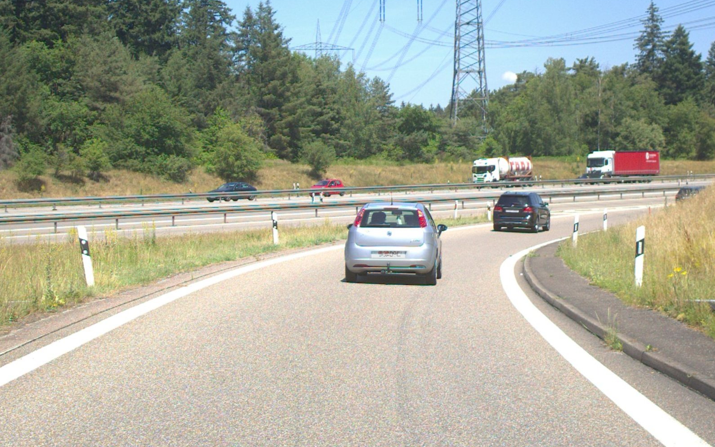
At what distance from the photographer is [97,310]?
66.2 feet

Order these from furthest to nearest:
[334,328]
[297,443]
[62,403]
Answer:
[334,328] > [62,403] > [297,443]

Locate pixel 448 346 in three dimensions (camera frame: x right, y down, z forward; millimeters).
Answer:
(962, 1306, 16414)

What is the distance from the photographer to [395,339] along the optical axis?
56.3 ft

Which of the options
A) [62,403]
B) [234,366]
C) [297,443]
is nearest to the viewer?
[297,443]

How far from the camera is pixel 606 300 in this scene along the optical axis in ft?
73.3

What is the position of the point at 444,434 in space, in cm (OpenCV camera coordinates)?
(58, 139, 1025)

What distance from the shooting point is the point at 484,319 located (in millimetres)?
20362

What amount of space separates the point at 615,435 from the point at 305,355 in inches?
211

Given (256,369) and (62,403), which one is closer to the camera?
(62,403)

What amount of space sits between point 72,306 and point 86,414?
10.1 m

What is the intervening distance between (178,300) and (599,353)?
814cm

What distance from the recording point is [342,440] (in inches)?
389

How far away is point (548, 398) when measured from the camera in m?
12.4

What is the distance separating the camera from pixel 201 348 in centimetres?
1564

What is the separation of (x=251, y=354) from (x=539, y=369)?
113 inches

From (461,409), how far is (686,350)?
436cm

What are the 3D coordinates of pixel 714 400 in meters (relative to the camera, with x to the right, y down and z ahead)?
(2.88, 1.42, 12.45)

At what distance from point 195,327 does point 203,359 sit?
3.37 meters

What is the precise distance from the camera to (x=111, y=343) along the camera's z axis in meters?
15.9

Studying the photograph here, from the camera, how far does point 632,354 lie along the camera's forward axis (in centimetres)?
1603

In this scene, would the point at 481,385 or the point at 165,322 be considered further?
the point at 165,322

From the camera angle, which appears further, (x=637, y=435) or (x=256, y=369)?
(x=256, y=369)
